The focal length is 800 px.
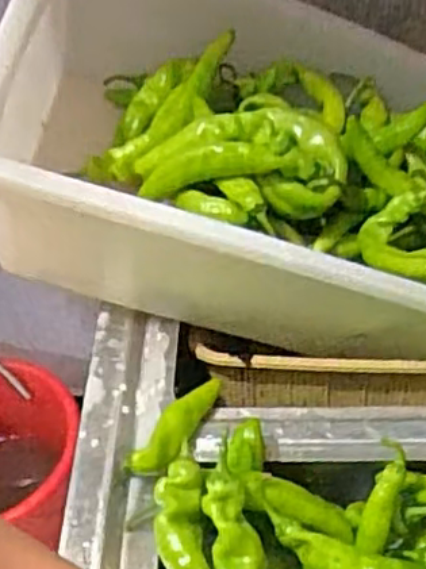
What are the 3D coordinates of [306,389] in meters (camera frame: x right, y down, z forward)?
(0.084, 0.095, 0.713)

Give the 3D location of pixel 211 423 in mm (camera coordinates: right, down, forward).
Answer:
(-1, 108, 615)

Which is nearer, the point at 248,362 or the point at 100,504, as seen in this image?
the point at 100,504

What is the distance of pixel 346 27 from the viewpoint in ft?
2.820

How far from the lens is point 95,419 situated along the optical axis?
634 millimetres

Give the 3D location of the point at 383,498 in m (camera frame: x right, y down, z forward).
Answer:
(0.121, 0.152, 0.552)

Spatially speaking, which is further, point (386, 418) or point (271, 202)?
point (271, 202)

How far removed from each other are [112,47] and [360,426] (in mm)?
468

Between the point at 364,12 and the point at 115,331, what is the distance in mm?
457

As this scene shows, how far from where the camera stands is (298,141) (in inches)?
27.64

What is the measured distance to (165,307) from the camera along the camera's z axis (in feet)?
2.233

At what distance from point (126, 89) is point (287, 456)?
43.1cm

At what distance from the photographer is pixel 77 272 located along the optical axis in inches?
25.75

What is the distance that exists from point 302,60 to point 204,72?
14.9cm

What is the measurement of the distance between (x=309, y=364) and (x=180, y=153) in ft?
0.687

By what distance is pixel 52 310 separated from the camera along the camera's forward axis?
130.4cm

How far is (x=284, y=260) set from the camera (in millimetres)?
592

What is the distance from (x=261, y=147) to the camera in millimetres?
685

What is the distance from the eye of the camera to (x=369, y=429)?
1.999 ft

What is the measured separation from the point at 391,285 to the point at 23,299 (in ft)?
2.656

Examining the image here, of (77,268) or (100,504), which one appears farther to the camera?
(77,268)
